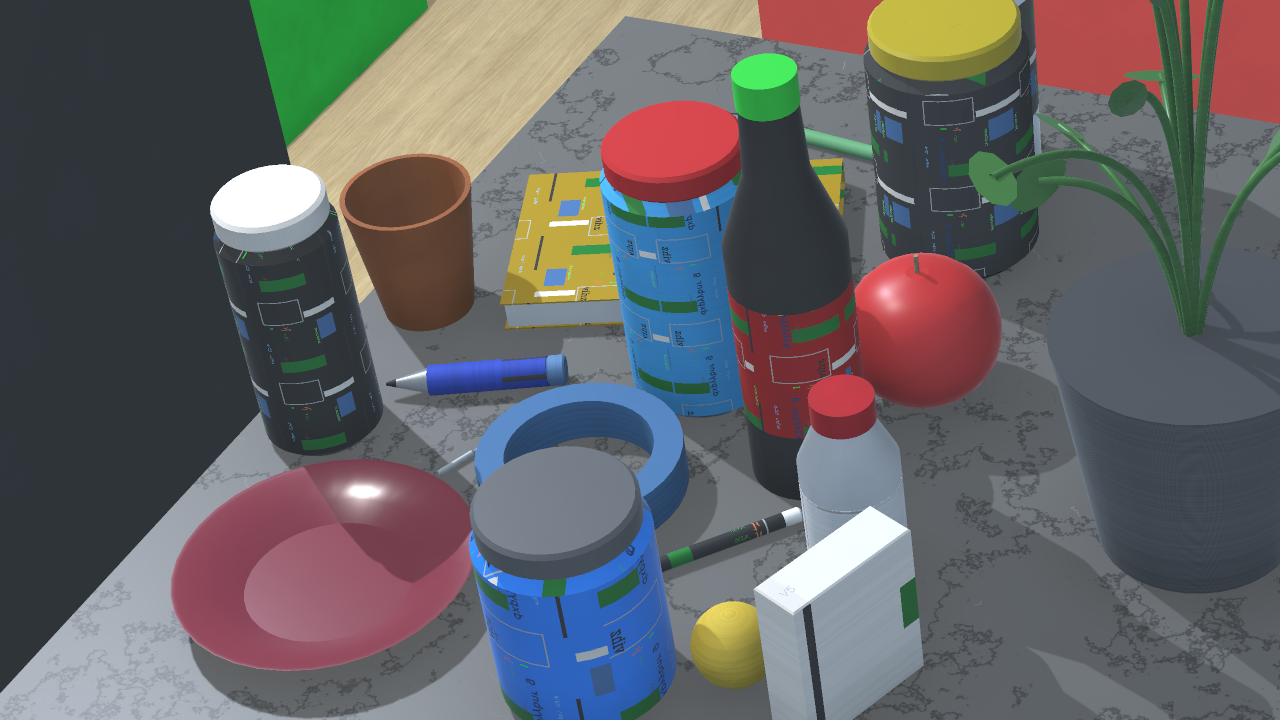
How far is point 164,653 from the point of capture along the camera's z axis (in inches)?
53.15

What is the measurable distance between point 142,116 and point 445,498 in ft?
1.884

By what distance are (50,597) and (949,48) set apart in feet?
2.578

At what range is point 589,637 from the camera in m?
1.226

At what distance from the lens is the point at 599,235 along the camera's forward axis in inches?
60.90

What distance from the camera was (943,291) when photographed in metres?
1.377

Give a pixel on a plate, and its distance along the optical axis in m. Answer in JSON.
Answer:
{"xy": [323, 565], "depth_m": 1.379}

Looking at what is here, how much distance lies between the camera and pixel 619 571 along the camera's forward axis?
1215 mm

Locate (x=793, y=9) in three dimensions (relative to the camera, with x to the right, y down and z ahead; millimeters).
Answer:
(107, -244, 1944)

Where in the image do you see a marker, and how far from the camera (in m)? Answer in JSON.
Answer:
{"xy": [487, 375], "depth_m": 1.467}

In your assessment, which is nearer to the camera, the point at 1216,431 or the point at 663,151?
the point at 1216,431

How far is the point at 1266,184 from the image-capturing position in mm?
1532

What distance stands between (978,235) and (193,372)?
703mm

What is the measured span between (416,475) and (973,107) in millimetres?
339

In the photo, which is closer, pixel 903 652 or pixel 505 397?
pixel 903 652

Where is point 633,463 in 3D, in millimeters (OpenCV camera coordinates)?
(-3, 52, 1416)

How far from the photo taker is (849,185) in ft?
5.196

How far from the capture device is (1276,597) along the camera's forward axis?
128.0 cm

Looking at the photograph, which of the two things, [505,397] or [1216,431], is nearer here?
[1216,431]
